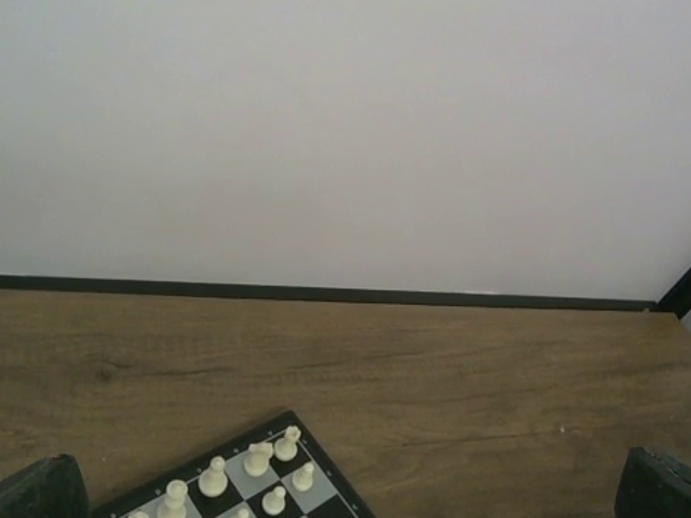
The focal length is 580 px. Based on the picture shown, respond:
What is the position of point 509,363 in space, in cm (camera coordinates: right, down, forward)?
(17.8, 11.3, 62.3)

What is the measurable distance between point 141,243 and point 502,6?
37.9 centimetres

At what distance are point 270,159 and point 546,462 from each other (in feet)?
1.243

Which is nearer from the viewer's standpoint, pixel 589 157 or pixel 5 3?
pixel 5 3

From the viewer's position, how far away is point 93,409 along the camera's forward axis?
44.1 centimetres

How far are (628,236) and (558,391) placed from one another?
0.799 feet

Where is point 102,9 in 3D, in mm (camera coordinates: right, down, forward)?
(-168, -172, 404)

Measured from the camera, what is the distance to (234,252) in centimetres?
58.3

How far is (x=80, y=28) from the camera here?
409mm

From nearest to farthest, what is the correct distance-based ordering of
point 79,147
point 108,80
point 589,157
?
point 108,80
point 79,147
point 589,157

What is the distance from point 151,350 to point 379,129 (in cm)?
27.9

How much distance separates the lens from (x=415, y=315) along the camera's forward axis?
2.081 ft

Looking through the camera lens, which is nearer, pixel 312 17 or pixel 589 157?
pixel 312 17

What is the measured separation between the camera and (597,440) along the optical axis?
57.4 centimetres

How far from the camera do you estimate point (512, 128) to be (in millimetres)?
564

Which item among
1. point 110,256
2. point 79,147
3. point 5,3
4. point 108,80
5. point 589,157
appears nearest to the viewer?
point 5,3

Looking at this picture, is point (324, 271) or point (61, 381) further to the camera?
point (324, 271)

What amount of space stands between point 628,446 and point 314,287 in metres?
0.366

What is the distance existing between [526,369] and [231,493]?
0.355 meters

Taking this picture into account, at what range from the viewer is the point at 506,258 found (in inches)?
27.45

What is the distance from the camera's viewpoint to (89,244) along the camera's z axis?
53.3 centimetres

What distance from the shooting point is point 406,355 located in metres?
0.585

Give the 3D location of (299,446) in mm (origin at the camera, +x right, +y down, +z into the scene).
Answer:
(-36, 147, 451)
